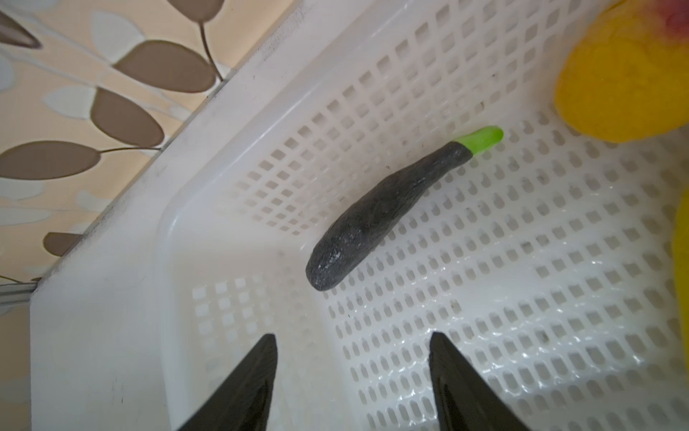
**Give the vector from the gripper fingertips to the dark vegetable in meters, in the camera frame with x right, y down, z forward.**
(0.014, -0.043, 0.072)

